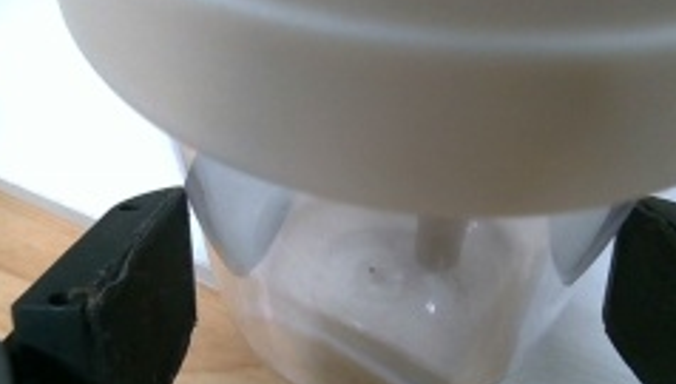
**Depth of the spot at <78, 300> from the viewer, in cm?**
6.8

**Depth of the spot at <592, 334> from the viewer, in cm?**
13.5

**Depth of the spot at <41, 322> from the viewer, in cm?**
6.7

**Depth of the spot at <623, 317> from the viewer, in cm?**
9.4

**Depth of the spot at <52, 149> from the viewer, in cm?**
17.0

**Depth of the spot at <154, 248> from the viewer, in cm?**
8.4

